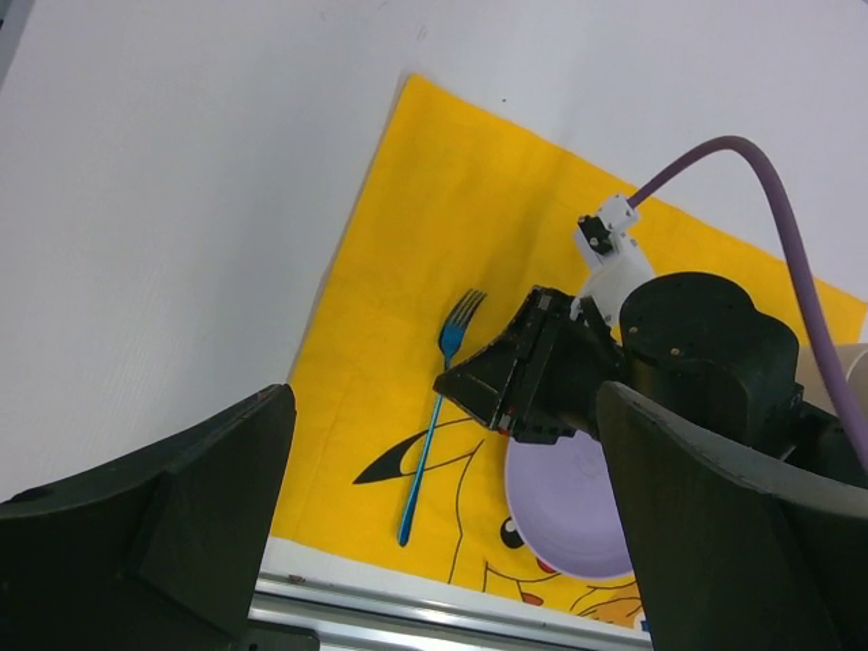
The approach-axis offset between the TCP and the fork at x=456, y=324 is 20.4 cm.
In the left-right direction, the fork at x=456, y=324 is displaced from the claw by 1.0 cm to the right.
